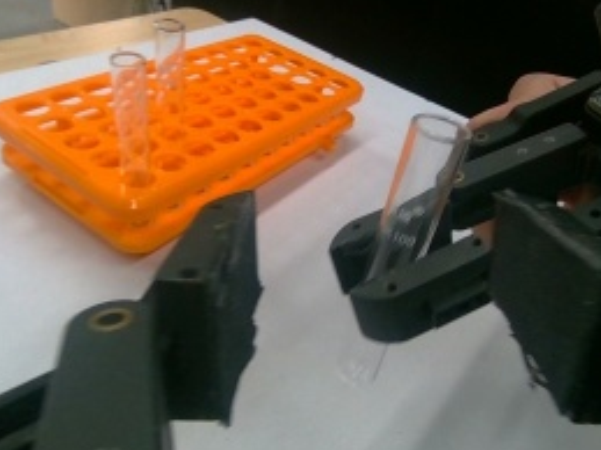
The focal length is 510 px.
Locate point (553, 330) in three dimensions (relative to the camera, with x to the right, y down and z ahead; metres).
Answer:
(0.042, 0.018, 0.082)

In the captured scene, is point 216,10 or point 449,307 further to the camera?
point 216,10

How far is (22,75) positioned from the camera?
421 millimetres

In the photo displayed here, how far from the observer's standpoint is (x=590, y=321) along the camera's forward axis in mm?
73

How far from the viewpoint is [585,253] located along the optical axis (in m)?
0.075

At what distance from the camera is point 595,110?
153 mm

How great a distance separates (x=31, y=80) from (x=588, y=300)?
452 millimetres

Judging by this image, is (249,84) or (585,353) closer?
(585,353)

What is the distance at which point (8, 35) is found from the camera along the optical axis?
194.9 centimetres

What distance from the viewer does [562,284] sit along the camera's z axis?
0.079m

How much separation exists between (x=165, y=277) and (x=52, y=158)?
230 mm

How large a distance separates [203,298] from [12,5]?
260.3 centimetres

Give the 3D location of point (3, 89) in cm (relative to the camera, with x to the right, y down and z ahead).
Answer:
(-23.0, -10.6, 40.0)

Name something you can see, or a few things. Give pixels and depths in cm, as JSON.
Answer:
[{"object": "tube", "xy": [418, 205], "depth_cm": 12.9}]

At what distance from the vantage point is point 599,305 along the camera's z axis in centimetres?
7.1

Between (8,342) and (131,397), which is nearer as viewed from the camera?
(131,397)

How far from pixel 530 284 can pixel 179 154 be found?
0.767 ft

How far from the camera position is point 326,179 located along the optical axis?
1.262 ft
